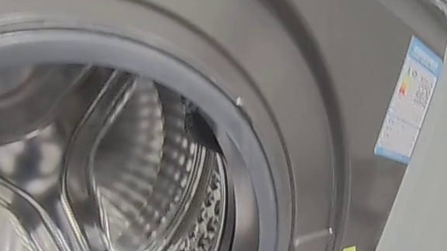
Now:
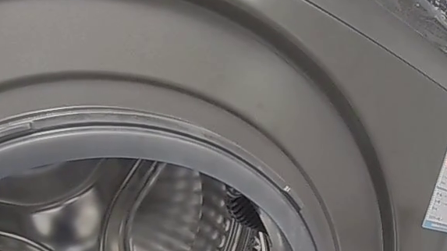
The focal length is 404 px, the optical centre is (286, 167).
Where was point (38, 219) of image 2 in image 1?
[1, 154]
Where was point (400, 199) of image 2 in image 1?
[352, 124]
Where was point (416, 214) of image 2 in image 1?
[367, 140]
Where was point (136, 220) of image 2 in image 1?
[98, 158]
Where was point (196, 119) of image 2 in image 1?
[153, 30]
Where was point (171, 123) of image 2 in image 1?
[128, 31]
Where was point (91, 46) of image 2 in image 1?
out of view
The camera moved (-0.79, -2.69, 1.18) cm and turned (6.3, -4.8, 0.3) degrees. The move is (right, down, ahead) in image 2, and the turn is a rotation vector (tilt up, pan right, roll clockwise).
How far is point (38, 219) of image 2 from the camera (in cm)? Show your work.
Match in image 1: (1, 154)
Lens distortion: too large to triangulate
Estimated depth: about 42.9 cm
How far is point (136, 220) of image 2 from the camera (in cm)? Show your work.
Match in image 1: (98, 158)
Lens distortion: too large to triangulate
Estimated depth: about 49.9 cm
